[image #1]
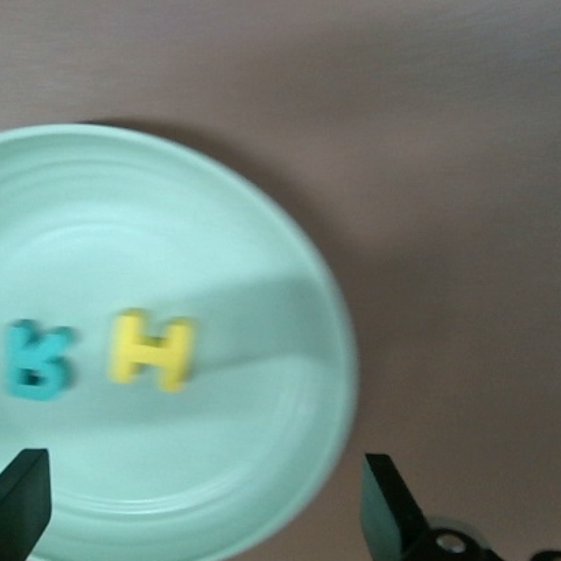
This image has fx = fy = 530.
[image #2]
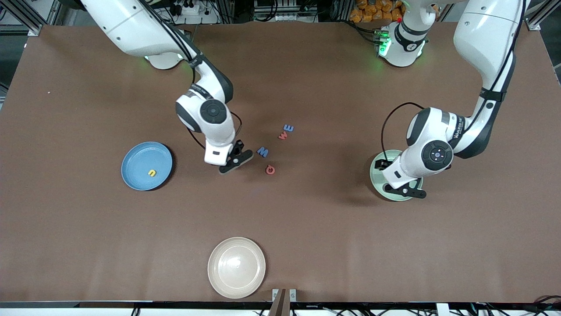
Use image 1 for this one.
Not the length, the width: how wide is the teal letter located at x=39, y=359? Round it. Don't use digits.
One inch
